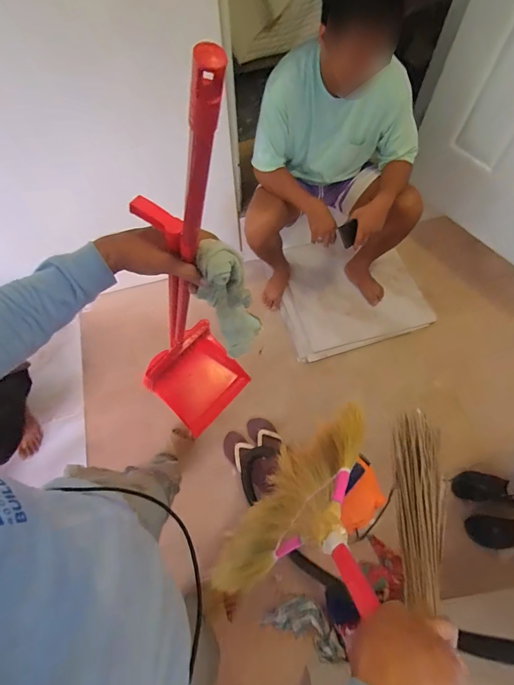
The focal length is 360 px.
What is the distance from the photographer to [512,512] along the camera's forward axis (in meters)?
1.305

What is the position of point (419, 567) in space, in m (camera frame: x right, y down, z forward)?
(0.233, 0.323, 0.515)

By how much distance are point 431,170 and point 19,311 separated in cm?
229.8

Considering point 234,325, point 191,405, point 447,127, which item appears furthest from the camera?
point 447,127

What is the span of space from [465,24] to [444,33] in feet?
0.247

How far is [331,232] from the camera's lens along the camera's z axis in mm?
1378

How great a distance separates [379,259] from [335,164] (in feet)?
1.697

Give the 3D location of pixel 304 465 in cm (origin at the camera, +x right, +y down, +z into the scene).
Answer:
(12.5, 32.2, 93.5)

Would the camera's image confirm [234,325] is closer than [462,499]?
Yes

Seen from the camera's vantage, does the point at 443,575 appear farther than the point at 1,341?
Yes

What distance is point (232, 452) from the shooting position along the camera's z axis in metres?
1.452

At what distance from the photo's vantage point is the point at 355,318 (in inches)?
67.93

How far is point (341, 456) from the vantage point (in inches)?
30.71

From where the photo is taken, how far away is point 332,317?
5.695 ft

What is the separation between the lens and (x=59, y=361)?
1708mm

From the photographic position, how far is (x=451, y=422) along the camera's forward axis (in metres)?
1.497

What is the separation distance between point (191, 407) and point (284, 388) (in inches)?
25.01

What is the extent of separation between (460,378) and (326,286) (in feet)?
2.408

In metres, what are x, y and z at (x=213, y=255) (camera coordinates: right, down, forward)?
(-0.052, -0.104, 0.430)

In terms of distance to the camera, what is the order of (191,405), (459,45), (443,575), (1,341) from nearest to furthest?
(1,341)
(191,405)
(443,575)
(459,45)

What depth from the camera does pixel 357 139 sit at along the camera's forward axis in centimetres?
131.8

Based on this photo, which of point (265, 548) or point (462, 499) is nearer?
point (265, 548)

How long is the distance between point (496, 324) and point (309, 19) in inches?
75.96
